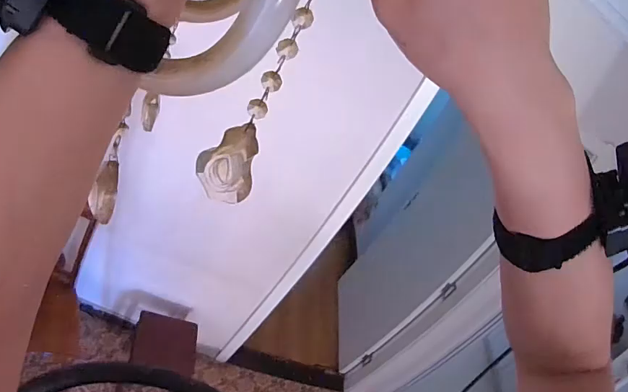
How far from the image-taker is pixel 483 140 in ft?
0.630

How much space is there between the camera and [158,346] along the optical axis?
1989 millimetres

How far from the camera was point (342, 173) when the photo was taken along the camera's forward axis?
61.33 inches

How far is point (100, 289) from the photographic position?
7.093ft

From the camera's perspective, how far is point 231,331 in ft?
7.990

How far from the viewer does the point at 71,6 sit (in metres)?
0.143

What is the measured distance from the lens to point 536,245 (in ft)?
0.705

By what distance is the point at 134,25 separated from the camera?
16.1cm

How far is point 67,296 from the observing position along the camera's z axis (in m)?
1.897
